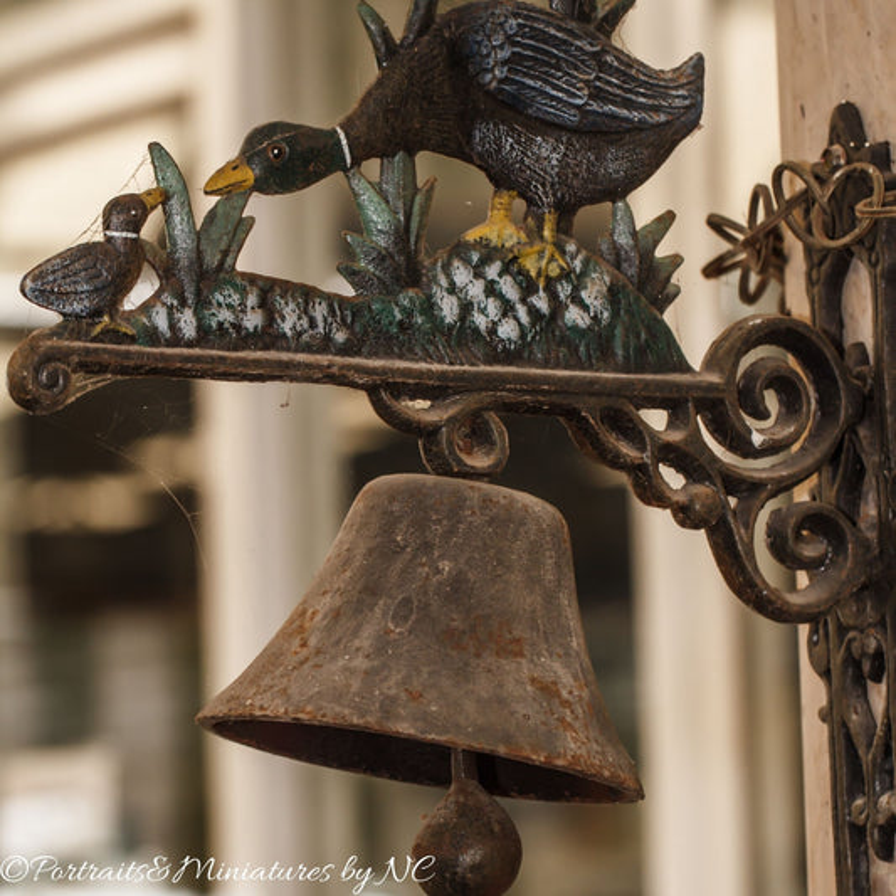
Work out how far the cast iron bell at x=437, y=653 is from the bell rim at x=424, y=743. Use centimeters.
8.9 centimeters
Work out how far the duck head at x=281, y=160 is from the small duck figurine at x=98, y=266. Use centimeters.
5.9 centimeters
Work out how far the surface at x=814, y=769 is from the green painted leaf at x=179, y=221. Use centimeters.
27.0 centimeters
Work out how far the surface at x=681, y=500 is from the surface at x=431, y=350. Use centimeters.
8.2 centimeters
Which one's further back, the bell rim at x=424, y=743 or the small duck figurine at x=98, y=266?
the bell rim
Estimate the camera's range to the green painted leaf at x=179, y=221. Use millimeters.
605 millimeters
